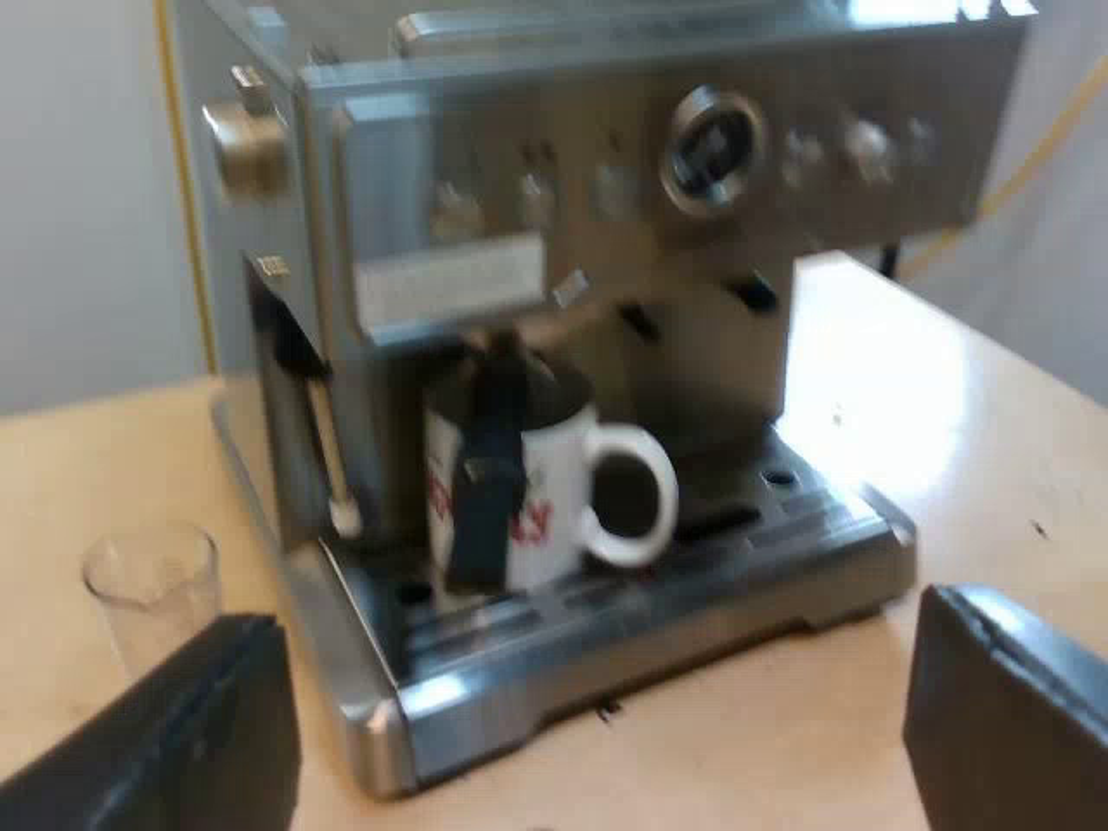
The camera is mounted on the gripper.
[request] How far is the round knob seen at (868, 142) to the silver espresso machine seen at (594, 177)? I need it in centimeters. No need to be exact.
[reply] About 12 cm.
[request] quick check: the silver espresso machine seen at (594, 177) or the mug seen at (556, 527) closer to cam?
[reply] Going with the silver espresso machine.
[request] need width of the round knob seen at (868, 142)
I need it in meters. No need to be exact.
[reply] It measures about 0.02 m.
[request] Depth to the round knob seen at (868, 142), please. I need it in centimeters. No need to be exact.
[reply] 42 cm or so.
